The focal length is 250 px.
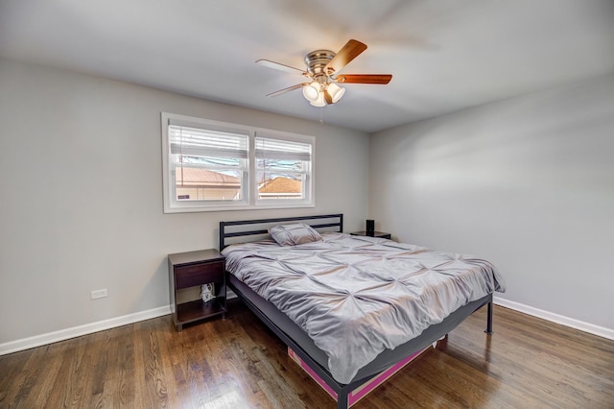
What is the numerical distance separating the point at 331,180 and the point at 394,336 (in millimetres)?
3203

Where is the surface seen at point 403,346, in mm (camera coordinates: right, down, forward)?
(618, 906, 1611)

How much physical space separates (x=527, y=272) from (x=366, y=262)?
2177mm

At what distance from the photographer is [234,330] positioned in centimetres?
263

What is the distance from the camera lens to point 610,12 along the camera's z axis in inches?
65.6

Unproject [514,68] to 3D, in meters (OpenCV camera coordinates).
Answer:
(1.98, -1.29, 2.40)

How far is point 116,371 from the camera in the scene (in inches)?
79.0

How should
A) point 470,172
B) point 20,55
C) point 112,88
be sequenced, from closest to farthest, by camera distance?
1. point 20,55
2. point 112,88
3. point 470,172

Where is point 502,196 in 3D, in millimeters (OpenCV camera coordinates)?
(2492, -104, 3211)

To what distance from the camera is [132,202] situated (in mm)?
2764

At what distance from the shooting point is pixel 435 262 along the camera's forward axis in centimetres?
239

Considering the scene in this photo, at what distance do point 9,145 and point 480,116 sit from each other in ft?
16.8

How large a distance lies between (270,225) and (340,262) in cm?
151

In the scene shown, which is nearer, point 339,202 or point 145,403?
point 145,403

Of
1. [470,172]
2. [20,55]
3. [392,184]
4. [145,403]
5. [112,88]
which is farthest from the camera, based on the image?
[392,184]

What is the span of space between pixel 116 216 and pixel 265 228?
1.74 m

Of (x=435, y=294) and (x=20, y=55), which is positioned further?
(x=20, y=55)

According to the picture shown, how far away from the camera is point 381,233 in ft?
14.9

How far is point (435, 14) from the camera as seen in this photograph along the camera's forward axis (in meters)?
1.68

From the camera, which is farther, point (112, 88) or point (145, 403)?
point (112, 88)

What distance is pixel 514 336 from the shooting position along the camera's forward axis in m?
2.53

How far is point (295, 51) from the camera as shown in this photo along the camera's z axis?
6.88ft

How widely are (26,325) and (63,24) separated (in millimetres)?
2580
